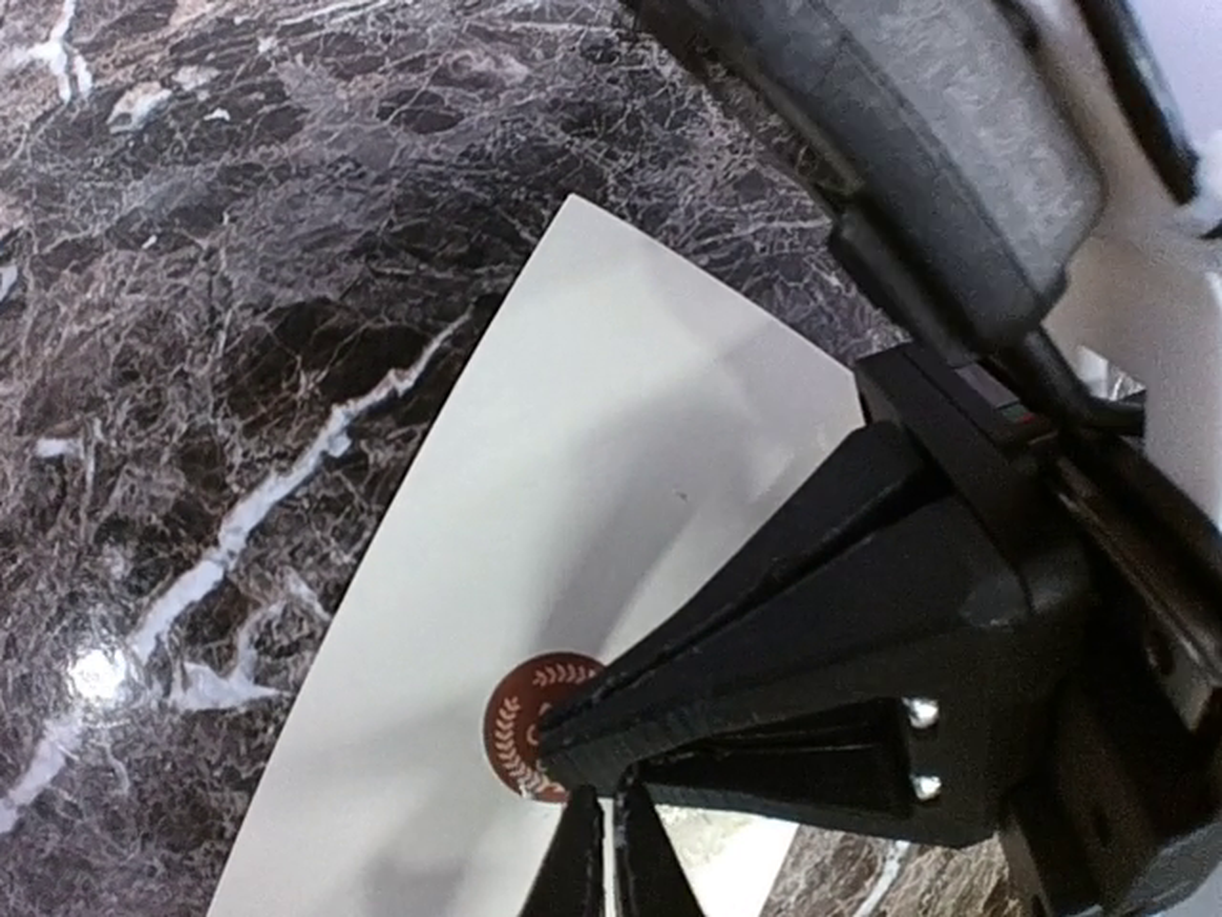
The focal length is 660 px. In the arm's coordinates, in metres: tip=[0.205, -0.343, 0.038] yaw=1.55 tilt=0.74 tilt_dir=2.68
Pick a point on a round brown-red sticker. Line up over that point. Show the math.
Round brown-red sticker: at (541, 682)
Where the gripper would land: (561, 774)
Gap right in the picture ≈ -0.004 m
Gap up in the picture ≈ 0.019 m
Picture right, in the arm's axes = (cos(yaw), sin(yaw)) = (cos(1.55), sin(1.55)) = (0.021, 1.000)
Picture up, in the arm's axes = (-sin(yaw), cos(yaw)) = (-1.000, 0.021)
Move = gap right × picture right + gap up × picture up = -0.004 × (0.021, 1.000) + 0.019 × (-1.000, 0.021) = (-0.019, -0.004) m
Goal = tip + move = (0.205, -0.343) + (-0.019, -0.004) = (0.186, -0.347) m
Distance to move = √((-0.019)² + (-0.004)²) = 0.019 m
Already lined up (within 0.02 m)? 0.019 < 0.02, so yes
